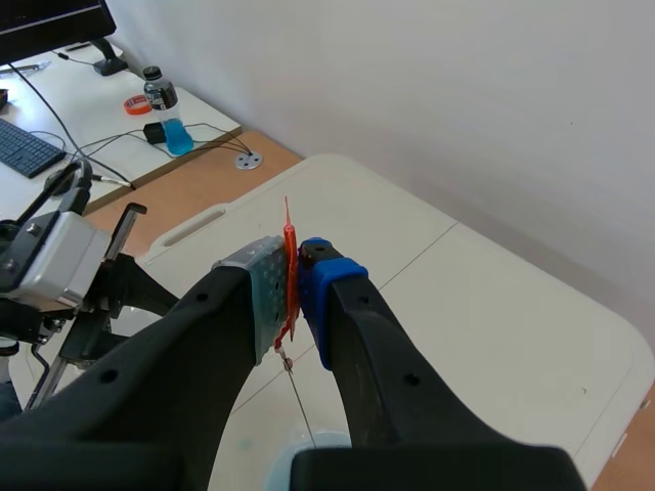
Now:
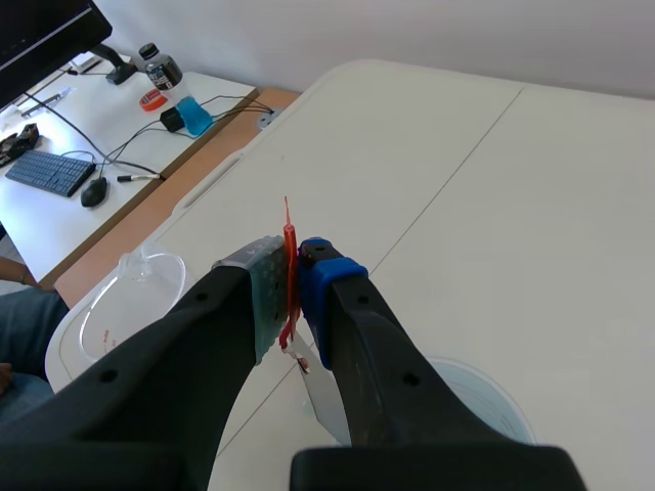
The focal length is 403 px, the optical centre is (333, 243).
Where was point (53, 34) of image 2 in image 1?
[55, 18]
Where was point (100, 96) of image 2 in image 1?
[82, 82]
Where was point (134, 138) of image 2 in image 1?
[113, 141]
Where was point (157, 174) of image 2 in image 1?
[128, 182]
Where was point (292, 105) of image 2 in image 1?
[276, 178]
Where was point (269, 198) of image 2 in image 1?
hidden
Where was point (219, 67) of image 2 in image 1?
[210, 94]
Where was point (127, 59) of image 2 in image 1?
[119, 53]
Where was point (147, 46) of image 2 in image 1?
[153, 69]
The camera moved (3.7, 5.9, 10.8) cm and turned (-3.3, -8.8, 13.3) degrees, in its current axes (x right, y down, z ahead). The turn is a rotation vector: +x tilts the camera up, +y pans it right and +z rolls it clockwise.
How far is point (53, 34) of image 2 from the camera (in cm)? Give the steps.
In image 1: (55, 18)
Lens distortion: small
With the camera's turn undone = (55, 18) rotated by (3.3, 8.8, -13.3) degrees = (90, 70)
Parallax in x = 90 - 53 = 37 px
Pixels from centre = 90 - 333 = -243 px
Depth = (focal length * move right - pixels from centre * move ahead) / parallax = (403 * 3.7 - (-243) * 10.8) / 37 = (1491.1 - (-2624.4)) / 37 = 4115.5 / 37 = 111.2 cm
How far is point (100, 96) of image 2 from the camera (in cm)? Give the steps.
In image 1: (82, 82)
Lens distortion: small
With the camera's turn undone = (82, 82) rotated by (3.3, 8.8, -13.3) degrees = (127, 121)
Parallax in x = 127 - 100 = 27 px
Pixels from centre = 127 - 333 = -206 px
Depth = (focal length * move right - pixels from centre * move ahead) / parallax = (403 * 3.7 - (-206) * 10.8) / 27 = (1491.1 - (-2224.8)) / 27 = 3715.9 / 27 = 137.6 cm
